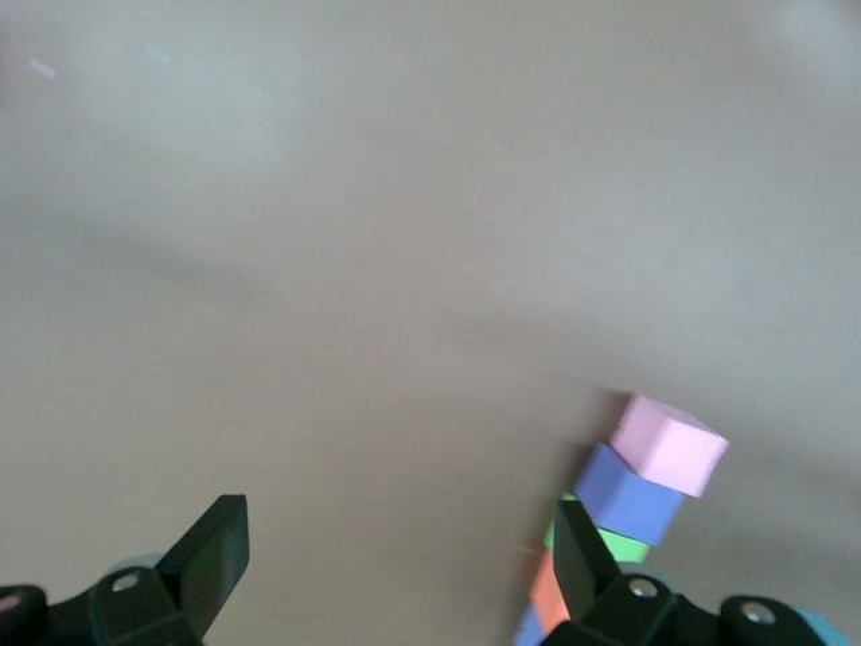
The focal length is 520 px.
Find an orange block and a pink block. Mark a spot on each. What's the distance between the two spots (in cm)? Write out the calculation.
Orange block: pixel (548, 602), depth ≈ 51.2 cm
Pink block: pixel (670, 450), depth ≈ 44.6 cm
Difference in the image plane ≈ 18.9 cm
Depth difference = 51.2 − 44.6 = 6.6 cm
Distance = √(difference in the image plane² + depth difference²) = √(18.9² + 6.6²) = 20.0 cm
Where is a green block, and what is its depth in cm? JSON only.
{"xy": [628, 551], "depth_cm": 47.6}
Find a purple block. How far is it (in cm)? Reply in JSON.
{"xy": [628, 505], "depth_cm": 46.3}
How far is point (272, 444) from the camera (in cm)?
49.7
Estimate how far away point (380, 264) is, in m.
0.46
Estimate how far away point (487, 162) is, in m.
0.45
